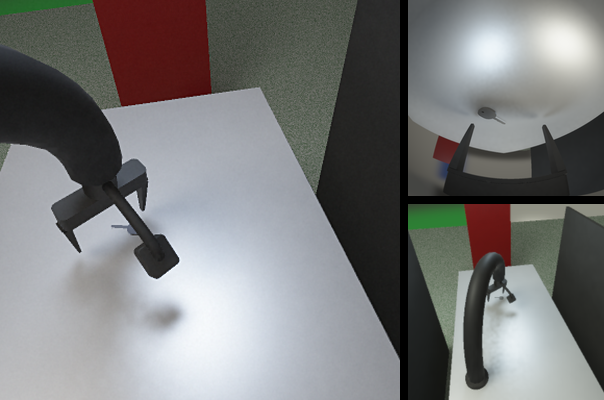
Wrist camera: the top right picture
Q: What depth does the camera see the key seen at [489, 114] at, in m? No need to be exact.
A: The key seen at [489, 114] sits about 0.13 m away.
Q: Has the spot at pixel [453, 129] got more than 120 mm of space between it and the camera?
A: Yep.
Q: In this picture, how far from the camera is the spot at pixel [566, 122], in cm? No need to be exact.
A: Looks like 16 cm.
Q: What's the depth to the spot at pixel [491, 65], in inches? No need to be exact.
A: Estimated at 3 in.
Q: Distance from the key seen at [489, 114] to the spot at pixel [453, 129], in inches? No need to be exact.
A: Around 6 in, point to point.
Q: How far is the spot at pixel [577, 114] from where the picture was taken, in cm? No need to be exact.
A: The camera is 14 cm from the spot at pixel [577, 114].
